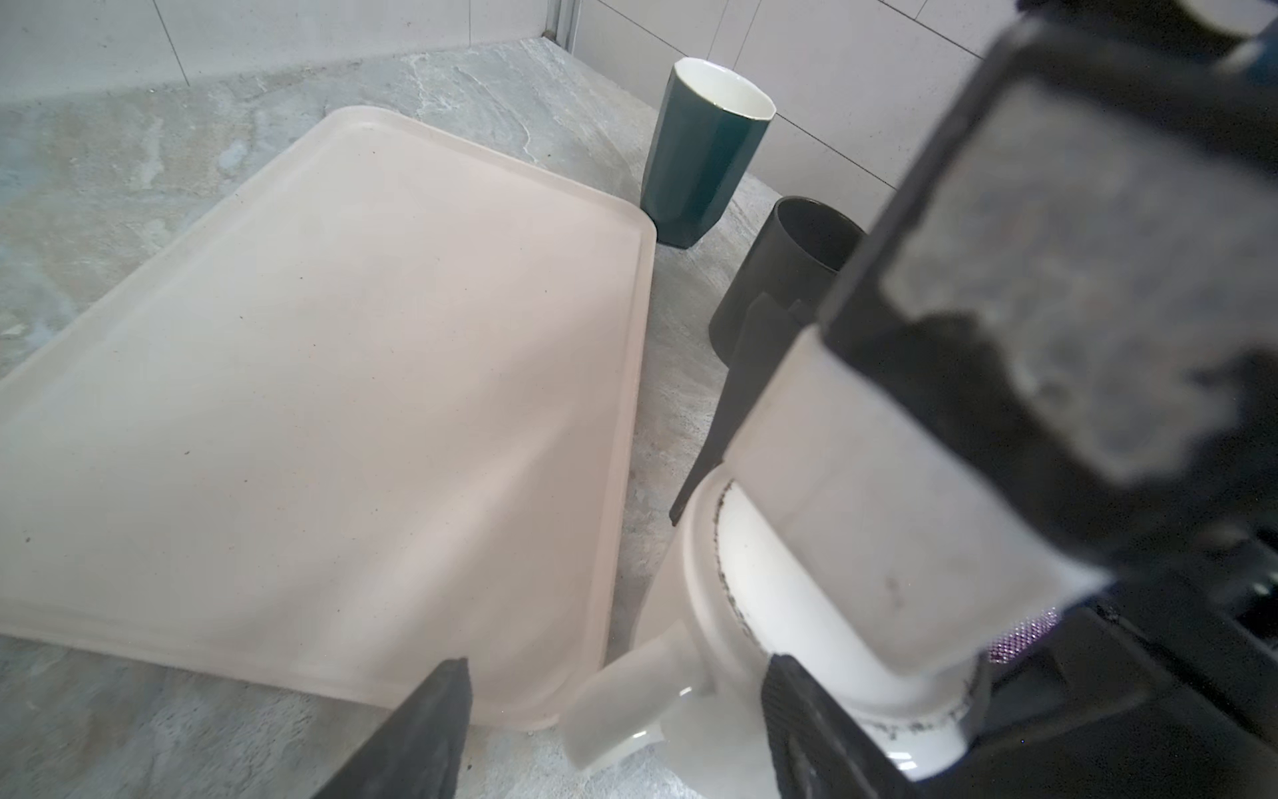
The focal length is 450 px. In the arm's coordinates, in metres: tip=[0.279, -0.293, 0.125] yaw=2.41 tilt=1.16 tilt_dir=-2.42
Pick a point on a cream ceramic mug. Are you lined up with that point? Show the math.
Cream ceramic mug: pixel (734, 606)
Spot straight below the gripper: (593, 693)
Offset right in the picture ≈ 0.026 m
Offset up in the picture ≈ 0.013 m
Picture right, in the arm's axes = (cos(yaw), sin(yaw)) = (cos(2.41), sin(2.41)) = (-0.744, 0.668)
Picture up, in the arm's axes = (-sin(yaw), cos(yaw)) = (-0.668, -0.744)
Move = offset right × picture right + offset up × picture up = 0.026 × (-0.744, 0.668) + 0.013 × (-0.668, -0.744) = (-0.028, 0.008) m
Target = tip + move = (0.279, -0.293) + (-0.028, 0.008) = (0.251, -0.285) m
Length of the move = √((-0.028)² + 0.008²) = 0.029 m
Lined up (within 0.02 m)? 0.029 ≥ 0.02, so no
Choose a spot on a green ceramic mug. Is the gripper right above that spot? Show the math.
Green ceramic mug: pixel (716, 112)
Spot straight below the gripper: (593, 693)
Offset right in the picture ≈ 0.067 m
Offset up in the picture ≈ 0.329 m
Picture right, in the arm's axes = (cos(yaw), sin(yaw)) = (cos(2.41), sin(2.41)) = (-0.744, 0.668)
Picture up, in the arm's axes = (-sin(yaw), cos(yaw)) = (-0.668, -0.744)
Move = offset right × picture right + offset up × picture up = 0.067 × (-0.744, 0.668) + 0.329 × (-0.668, -0.744) = (-0.270, -0.200) m
Target = tip + move = (0.279, -0.293) + (-0.270, -0.200) = (0.009, -0.493) m
Length of the move = √((-0.270)² + (-0.200)²) = 0.336 m
Lined up (within 0.02 m)? 0.336 ≥ 0.02, so no
